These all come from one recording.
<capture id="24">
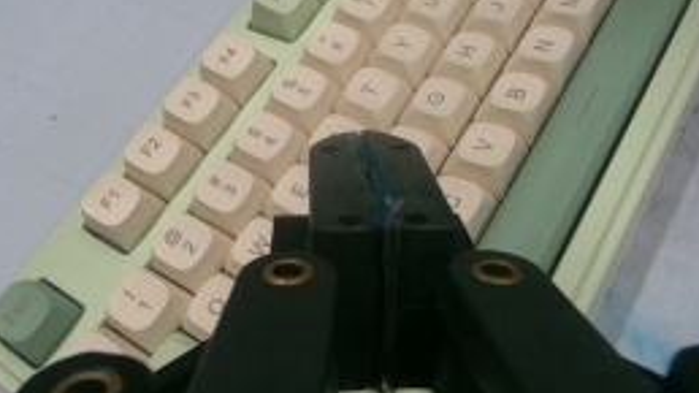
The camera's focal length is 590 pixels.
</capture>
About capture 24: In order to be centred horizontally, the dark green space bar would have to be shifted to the left.
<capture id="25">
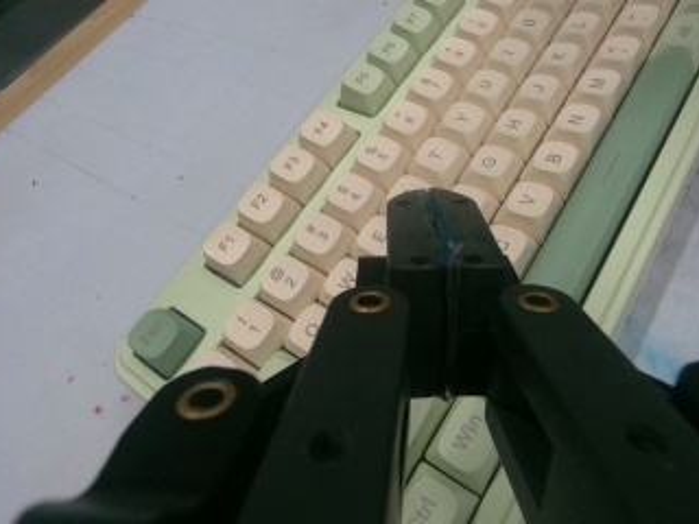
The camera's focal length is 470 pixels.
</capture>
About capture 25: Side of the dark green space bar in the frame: right.
